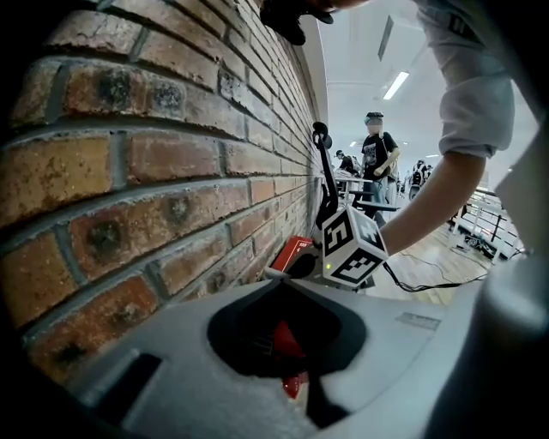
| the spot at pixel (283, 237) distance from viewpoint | 48.0 cm |
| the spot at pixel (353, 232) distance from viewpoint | 13.3 cm |
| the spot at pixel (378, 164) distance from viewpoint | 116.2 cm |
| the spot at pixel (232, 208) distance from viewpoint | 20.1 cm |
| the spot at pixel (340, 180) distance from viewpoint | 125.1 cm |
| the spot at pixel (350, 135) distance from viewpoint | 315.7 cm |
